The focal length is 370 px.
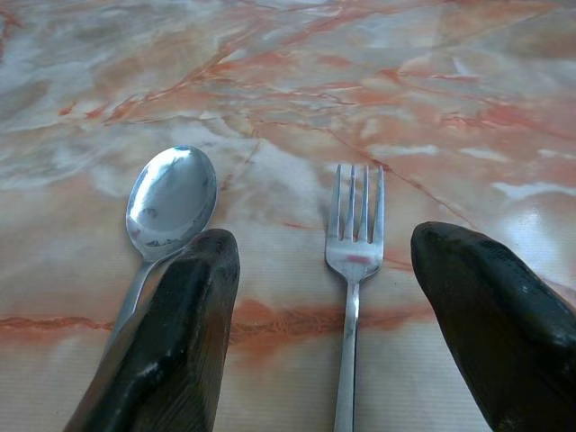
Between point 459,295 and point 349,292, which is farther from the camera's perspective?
point 349,292

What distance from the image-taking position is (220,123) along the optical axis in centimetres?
23.4

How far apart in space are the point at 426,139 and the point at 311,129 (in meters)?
0.07

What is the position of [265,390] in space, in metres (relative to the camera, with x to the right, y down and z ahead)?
(-0.008, 0.059, 0.120)

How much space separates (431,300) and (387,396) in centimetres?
4.2

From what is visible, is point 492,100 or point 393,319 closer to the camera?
point 393,319

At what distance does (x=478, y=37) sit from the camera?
11.93 inches

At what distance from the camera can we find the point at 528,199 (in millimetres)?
172

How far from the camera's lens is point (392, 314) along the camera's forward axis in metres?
0.14

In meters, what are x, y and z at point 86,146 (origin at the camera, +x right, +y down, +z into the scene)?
(-0.125, -0.041, 0.226)

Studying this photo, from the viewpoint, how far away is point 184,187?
169 millimetres

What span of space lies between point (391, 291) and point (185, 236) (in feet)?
0.30

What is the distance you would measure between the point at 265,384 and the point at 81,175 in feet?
0.52

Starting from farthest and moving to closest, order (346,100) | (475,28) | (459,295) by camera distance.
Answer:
(475,28)
(346,100)
(459,295)

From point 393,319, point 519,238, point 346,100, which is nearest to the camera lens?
point 393,319

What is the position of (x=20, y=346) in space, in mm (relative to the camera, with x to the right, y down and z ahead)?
(-101, 50, 137)

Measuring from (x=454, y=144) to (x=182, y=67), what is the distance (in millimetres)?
217

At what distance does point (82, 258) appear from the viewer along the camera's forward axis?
6.46 inches

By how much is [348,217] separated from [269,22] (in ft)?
0.88

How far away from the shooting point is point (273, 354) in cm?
12.8

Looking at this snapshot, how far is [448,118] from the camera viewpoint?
222 millimetres

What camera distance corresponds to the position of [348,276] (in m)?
0.15

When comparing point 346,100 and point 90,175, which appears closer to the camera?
point 90,175
